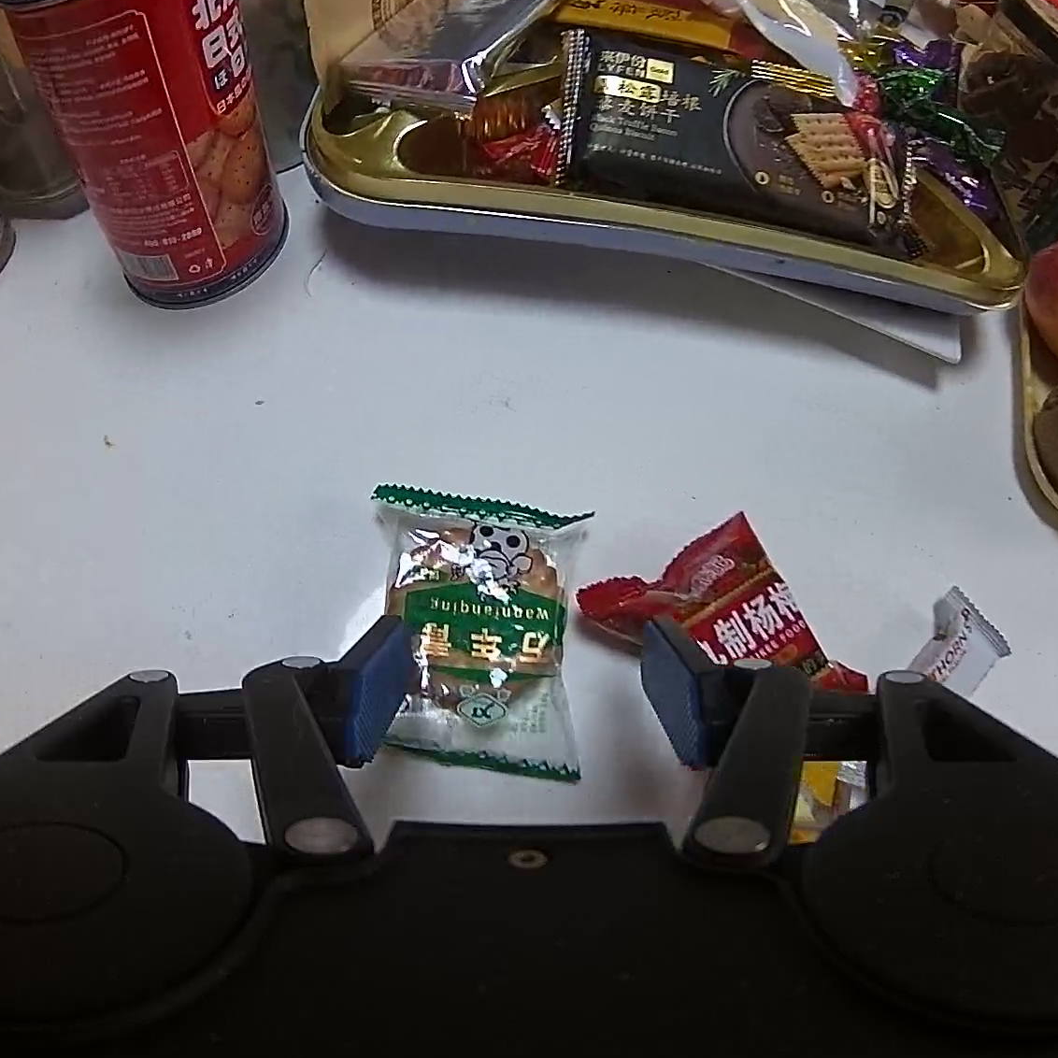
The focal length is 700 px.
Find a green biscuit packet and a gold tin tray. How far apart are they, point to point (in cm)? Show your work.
Green biscuit packet: at (478, 591), depth ≈ 19.0 cm
Gold tin tray: at (1039, 371), depth ≈ 26.5 cm
Difference across the image ≈ 26.8 cm
Depth difference = 26.5 − 19.0 = 7.5 cm
Total distance = √(difference across the image² + depth difference²) = √(26.8² + 7.5²) = 27.8 cm
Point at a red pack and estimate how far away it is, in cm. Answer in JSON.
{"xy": [722, 591], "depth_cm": 18.4}
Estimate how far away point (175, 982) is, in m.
0.04
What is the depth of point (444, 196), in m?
0.21
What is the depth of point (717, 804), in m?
0.07
